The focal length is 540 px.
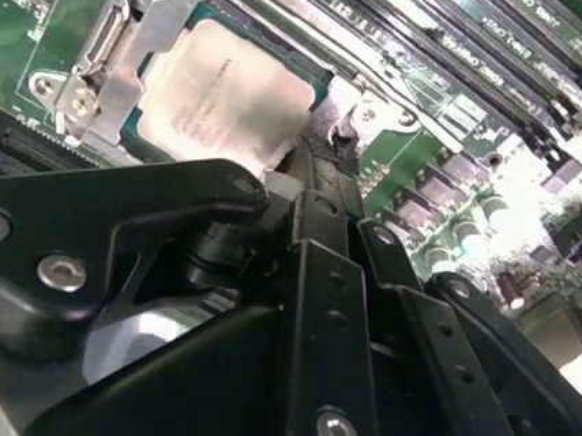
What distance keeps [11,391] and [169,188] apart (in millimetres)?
44

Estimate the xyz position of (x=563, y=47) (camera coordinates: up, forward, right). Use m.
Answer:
(0.046, 0.145, 0.074)

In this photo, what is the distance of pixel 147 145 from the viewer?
16.3cm

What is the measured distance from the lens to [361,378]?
0.074 meters

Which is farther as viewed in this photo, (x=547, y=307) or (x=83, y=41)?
(x=547, y=307)

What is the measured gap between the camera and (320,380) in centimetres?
7.0

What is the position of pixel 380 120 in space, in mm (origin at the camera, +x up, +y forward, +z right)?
(29, 159, 26)

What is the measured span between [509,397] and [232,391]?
0.185 ft

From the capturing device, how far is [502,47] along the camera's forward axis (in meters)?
0.146

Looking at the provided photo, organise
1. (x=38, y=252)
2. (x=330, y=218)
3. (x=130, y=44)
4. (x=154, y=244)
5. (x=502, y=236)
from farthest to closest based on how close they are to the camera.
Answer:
(x=502, y=236)
(x=130, y=44)
(x=330, y=218)
(x=154, y=244)
(x=38, y=252)

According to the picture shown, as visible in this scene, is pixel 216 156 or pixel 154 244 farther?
pixel 216 156

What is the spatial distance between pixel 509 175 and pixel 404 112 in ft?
0.136

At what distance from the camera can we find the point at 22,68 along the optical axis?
15.7 cm

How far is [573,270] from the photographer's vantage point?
0.637ft

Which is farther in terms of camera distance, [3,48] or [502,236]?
[502,236]

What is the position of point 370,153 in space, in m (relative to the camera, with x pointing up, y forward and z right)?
(0.020, 0.170, 0.025)

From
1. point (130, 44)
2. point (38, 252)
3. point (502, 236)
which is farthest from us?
point (502, 236)

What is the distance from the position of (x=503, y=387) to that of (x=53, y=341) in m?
0.078

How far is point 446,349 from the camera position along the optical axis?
0.087 meters

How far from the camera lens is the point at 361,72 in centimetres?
15.3

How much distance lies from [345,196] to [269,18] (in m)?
0.052

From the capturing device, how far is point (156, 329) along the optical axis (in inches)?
8.16
